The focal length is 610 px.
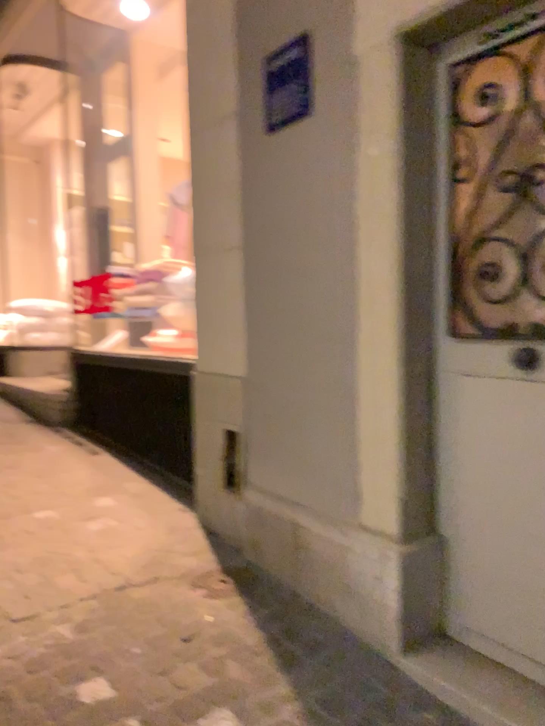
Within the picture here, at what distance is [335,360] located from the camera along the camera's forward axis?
205 cm

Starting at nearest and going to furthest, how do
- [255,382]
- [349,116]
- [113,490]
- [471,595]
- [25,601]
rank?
1. [471,595]
2. [349,116]
3. [25,601]
4. [255,382]
5. [113,490]

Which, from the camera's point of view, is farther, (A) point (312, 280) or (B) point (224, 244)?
(B) point (224, 244)

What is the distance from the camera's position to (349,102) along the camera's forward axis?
1.97 meters

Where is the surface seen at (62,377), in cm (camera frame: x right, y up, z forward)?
(-146, -15, 425)

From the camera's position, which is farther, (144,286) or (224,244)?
(144,286)

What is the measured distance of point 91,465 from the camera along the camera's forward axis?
3.45 metres

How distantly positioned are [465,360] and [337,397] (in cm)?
46

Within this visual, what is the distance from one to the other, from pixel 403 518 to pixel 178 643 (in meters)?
0.79

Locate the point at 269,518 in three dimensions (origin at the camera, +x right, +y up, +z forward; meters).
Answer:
(-0.01, -0.62, 2.30)

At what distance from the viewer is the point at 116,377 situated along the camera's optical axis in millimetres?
3883

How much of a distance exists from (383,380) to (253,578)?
0.97 meters

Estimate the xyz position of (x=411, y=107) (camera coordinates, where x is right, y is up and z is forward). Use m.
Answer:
(0.41, 0.73, 1.79)

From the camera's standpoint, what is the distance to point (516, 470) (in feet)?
5.52

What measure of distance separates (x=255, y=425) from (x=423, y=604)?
918 millimetres

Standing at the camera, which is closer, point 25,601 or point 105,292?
point 25,601

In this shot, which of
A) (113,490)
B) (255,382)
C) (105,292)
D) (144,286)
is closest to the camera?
(255,382)

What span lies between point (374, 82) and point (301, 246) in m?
0.59

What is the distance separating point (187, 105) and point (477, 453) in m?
1.83

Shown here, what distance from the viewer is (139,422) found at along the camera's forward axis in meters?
3.70

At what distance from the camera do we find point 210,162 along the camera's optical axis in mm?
2506

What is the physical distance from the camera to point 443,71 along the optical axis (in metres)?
1.71

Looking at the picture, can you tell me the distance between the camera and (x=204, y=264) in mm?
2549
